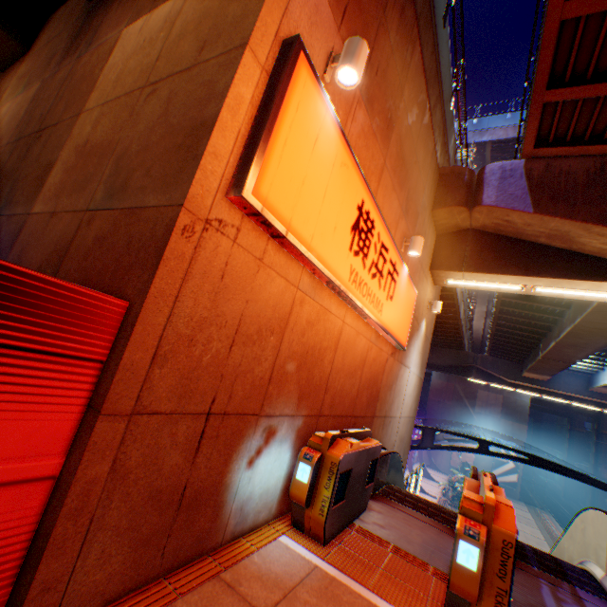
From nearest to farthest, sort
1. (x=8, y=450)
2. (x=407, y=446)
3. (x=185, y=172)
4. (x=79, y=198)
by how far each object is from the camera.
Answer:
(x=8, y=450) → (x=185, y=172) → (x=79, y=198) → (x=407, y=446)

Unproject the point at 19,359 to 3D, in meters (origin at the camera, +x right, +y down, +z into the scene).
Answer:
(-1.56, 0.31, 1.67)

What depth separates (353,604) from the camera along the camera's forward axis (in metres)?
2.79

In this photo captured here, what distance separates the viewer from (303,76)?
9.40ft

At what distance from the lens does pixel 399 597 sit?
3.06 meters

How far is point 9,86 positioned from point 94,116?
697 cm

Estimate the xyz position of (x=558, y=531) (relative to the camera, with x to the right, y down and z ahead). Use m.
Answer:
(24.56, 21.99, 29.27)

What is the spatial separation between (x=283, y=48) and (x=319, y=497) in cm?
478

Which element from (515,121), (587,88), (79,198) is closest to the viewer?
(79,198)

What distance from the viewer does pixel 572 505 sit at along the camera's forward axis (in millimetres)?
43688

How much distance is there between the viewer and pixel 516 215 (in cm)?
832

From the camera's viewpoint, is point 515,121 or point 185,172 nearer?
point 185,172

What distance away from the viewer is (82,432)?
1937 millimetres

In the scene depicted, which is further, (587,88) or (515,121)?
(515,121)

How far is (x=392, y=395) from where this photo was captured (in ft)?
27.2

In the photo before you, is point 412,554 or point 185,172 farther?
point 412,554

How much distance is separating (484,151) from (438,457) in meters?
38.6

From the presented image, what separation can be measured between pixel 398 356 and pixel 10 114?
10585mm

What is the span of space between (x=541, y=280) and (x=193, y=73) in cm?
1002

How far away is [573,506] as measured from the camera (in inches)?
1702

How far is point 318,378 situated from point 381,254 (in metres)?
2.51

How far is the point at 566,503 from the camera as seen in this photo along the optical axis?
45.7 m

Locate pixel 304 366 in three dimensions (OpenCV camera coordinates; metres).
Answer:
(0.02, 0.83, 4.01)
